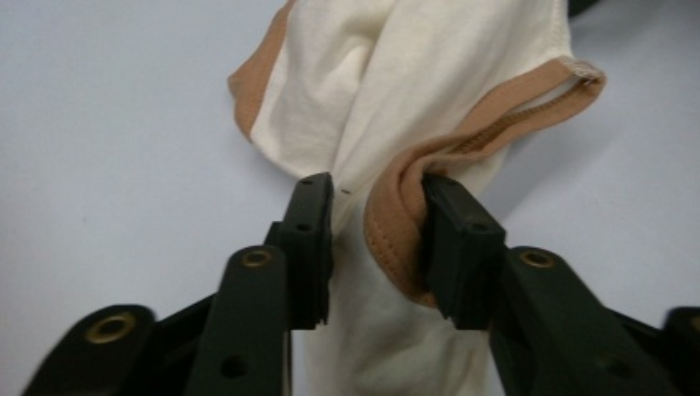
Prompt: What depth would a depth sensor at the camera report for the garment at <413, 99> in cm? Number only.
Response: 10.1

Prompt: ok so the spot at <418, 291> and the spot at <676, 190>, which one is further away from the camera in this shot
Response: spot at <676, 190>

Prompt: Which is the more distant of the spot at <309, 96> and the spot at <89, 47>?
Response: spot at <89, 47>

Prompt: Give me the depth of the spot at <657, 245>. (in cm) Number only.
Response: 12.4

